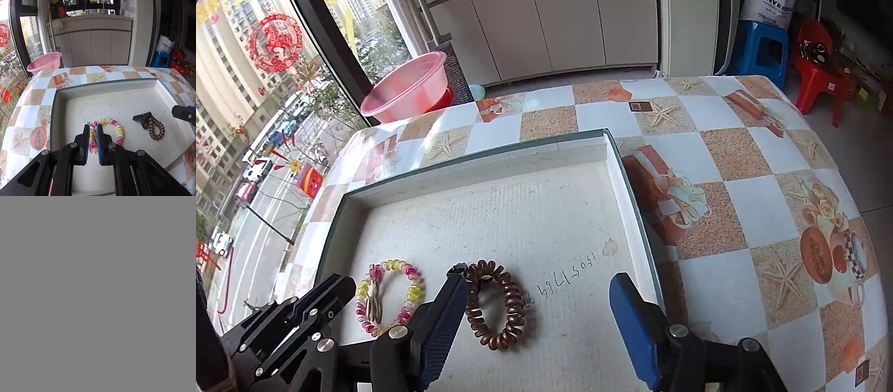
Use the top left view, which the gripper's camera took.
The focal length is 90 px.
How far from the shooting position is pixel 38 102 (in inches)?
8.27

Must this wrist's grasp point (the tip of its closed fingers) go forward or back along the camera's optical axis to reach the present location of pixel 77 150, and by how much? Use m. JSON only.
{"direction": "back", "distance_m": 0.059}

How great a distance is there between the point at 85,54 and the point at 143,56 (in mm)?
873

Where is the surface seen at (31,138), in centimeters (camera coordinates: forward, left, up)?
(14.1, 13.8, -8.3)

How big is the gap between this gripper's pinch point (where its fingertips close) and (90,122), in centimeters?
5.0

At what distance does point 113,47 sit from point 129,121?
4.328ft

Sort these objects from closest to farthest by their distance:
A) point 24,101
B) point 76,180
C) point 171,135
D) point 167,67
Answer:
point 76,180
point 171,135
point 24,101
point 167,67

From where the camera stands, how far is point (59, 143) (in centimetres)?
13.8

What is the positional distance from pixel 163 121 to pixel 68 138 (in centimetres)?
20.8

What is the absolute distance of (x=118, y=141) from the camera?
0.467 feet

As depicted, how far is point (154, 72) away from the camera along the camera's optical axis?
33.5 centimetres

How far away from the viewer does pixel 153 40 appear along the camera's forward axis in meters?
0.99

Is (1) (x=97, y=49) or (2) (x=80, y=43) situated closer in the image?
(2) (x=80, y=43)

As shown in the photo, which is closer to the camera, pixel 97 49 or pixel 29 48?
pixel 29 48

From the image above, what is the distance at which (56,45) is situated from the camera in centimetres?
107.7

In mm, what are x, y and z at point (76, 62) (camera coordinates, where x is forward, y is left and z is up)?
(1346, 333, 561)

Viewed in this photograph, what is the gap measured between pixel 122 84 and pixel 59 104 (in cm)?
15.9

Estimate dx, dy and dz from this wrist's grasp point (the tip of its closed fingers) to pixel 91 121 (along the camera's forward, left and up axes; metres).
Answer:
(0.052, 0.007, -0.004)

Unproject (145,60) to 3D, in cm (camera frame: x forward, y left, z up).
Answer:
(124.7, -75.2, 60.4)

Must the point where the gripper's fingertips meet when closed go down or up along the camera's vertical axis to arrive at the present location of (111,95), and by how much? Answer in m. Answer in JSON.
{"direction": "up", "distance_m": 0.048}

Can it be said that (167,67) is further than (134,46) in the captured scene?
Yes

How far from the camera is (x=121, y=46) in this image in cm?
120.9

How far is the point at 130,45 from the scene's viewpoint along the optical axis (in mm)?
1185

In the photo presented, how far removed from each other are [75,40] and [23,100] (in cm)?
119.3

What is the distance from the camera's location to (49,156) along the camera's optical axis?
0.185 feet

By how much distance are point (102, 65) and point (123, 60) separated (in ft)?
3.96

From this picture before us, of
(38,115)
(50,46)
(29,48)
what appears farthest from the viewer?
(50,46)
